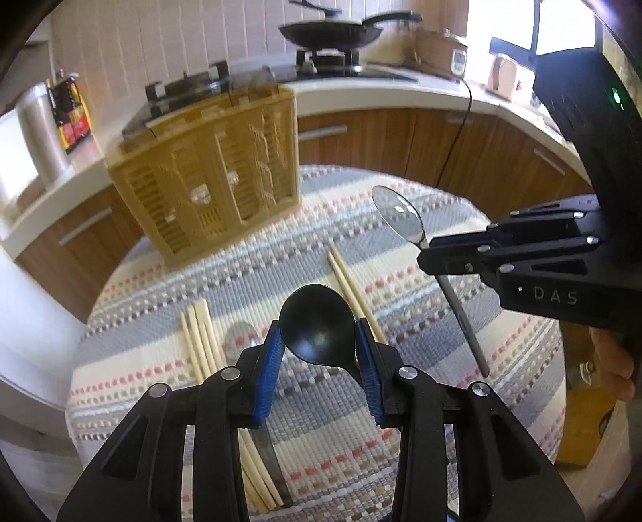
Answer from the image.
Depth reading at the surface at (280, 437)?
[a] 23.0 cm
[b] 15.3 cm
b
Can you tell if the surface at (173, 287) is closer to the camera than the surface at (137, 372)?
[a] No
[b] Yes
a
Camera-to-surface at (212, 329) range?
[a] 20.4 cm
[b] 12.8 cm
a
